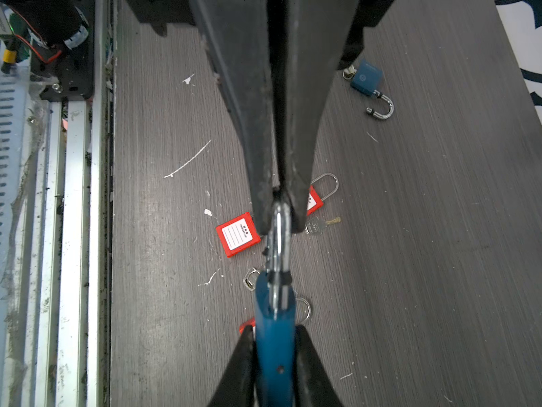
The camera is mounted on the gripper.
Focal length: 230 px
The camera sees the small silver key located at (314, 226) at a depth of 31.3 cm.
Taking the blue padlock located at (273, 352) as the reference, the spot at (429, 44) is farther away by 34.3 cm.
For the spot at (459, 232) versus the spot at (313, 329), closer to the camera is the spot at (313, 329).
With the spot at (331, 260) set to zero depth, the spot at (495, 67) sits at 11.4 cm.
The depth of the spot at (479, 227) is 34.3 cm.
The distance between the lens and the spot at (420, 193) is 34.4 cm.
The Euclidean distance from the spot at (495, 67) to the small silver key located at (314, 226) measures 46.2 cm.
